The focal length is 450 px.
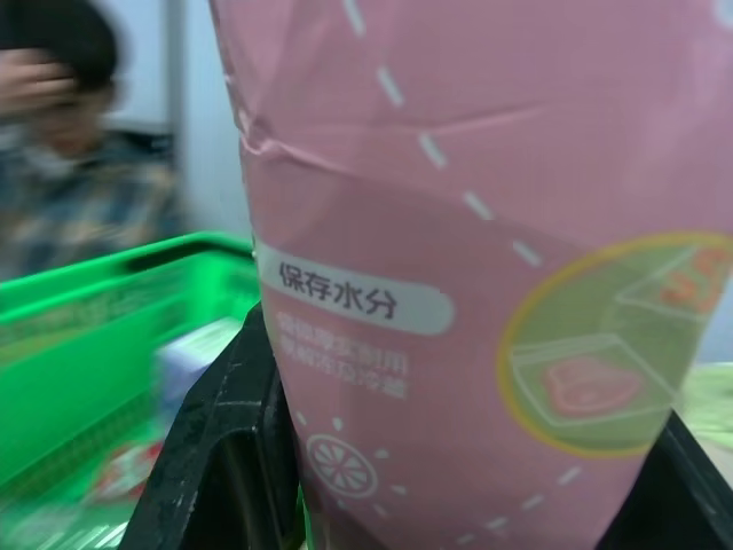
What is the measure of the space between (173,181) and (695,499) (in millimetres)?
1033

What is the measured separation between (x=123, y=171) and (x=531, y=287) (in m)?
0.977

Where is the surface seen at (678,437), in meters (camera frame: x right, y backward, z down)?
(0.046, -0.065, 0.023)

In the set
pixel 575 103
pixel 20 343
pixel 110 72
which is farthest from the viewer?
pixel 110 72

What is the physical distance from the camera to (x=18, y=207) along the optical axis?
0.817m

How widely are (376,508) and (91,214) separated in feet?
3.077

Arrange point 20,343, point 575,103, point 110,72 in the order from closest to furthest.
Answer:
1. point 575,103
2. point 20,343
3. point 110,72

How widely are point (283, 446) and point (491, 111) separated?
0.050 metres

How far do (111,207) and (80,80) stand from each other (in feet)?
0.750

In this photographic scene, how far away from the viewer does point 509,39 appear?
45 mm

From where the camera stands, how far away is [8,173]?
2.698 feet

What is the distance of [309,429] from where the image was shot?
0.201 ft

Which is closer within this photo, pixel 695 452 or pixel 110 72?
pixel 695 452

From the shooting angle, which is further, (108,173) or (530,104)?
(108,173)

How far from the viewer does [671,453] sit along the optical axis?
0.208 ft

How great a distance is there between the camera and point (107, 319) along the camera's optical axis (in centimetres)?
45.2

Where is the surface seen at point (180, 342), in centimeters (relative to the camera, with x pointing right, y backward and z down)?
(-19.0, -45.6, 6.6)

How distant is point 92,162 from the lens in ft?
2.758

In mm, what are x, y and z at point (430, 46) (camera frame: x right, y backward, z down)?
(7, -47, -24)

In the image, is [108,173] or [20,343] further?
[108,173]

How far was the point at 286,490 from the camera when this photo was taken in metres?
0.063

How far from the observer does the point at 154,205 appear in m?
0.899

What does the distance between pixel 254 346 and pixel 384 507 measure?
3.0cm
